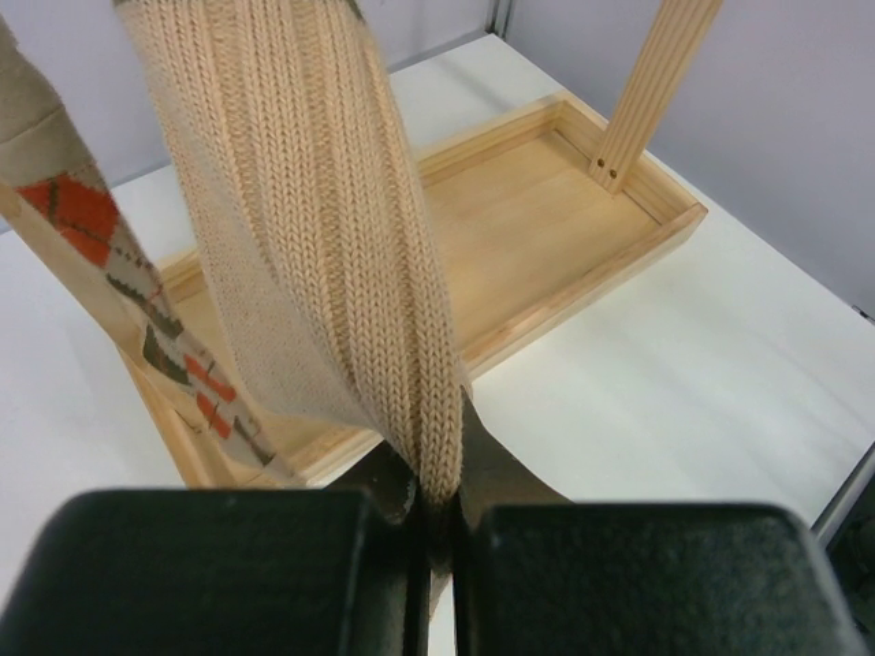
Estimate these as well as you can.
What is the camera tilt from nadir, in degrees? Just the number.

31

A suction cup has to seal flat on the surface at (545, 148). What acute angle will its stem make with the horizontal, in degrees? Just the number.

88

